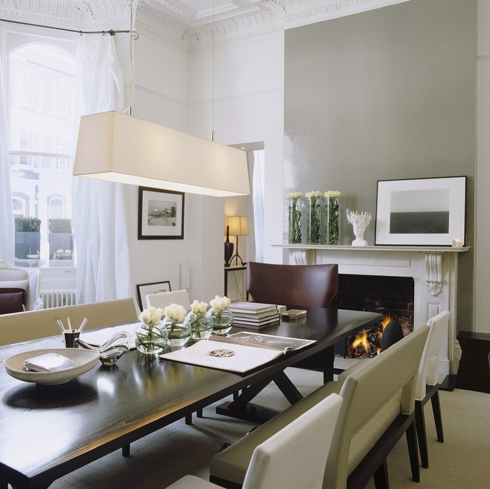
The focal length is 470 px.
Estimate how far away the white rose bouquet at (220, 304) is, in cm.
224.6
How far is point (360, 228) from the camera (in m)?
4.30
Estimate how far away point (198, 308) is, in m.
2.10
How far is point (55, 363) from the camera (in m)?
1.53
